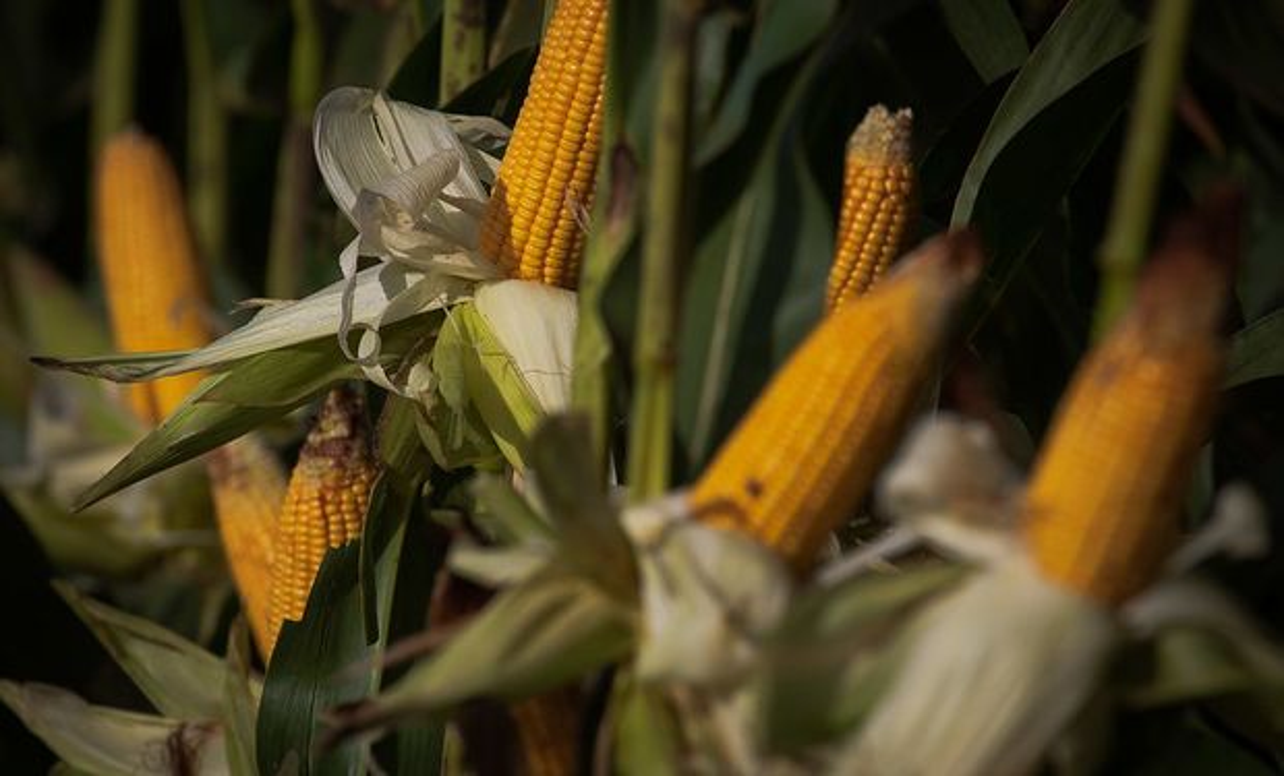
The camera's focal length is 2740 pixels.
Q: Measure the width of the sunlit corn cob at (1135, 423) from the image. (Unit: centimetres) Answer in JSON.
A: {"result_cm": 4.7}
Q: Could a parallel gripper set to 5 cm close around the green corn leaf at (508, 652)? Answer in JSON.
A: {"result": true}
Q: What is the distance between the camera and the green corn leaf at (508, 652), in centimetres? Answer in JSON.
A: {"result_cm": 94.0}
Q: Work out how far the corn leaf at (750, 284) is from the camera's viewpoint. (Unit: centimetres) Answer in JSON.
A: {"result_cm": 103.7}
